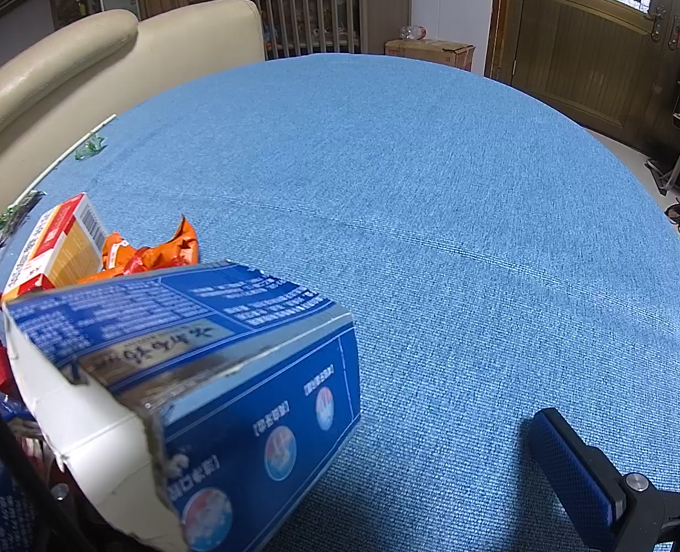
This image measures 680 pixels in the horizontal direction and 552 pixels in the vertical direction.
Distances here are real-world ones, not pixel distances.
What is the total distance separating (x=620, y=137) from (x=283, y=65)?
2366 mm

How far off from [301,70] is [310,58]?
3.67 inches

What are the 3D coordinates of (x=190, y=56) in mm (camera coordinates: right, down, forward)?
(-357, -505, 602)

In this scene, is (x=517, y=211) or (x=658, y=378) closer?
(x=658, y=378)

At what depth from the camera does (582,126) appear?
1741 mm

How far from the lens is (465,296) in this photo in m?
0.143

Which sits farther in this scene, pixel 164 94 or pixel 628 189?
pixel 164 94

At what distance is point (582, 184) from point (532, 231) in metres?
0.090

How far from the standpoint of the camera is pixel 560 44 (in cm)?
145.8

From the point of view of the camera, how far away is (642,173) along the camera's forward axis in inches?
52.65

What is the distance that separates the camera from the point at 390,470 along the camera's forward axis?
9.8 centimetres

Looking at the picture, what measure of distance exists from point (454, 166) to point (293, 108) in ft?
0.628

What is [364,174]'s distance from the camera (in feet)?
0.708

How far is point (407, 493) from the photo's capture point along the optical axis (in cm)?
9.2

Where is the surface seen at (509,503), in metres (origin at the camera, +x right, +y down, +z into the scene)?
(0.054, 0.075, 0.083)

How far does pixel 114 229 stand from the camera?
0.218 m

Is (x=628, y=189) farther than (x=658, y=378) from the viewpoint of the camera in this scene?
Yes

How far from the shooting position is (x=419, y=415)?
0.110 m

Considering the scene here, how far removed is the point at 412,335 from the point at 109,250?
169 millimetres

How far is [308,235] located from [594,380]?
155mm

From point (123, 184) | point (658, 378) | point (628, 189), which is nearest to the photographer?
point (658, 378)

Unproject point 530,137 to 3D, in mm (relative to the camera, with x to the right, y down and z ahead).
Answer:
(163, -128, 250)

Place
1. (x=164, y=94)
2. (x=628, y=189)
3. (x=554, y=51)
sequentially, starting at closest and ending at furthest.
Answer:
(x=628, y=189), (x=164, y=94), (x=554, y=51)
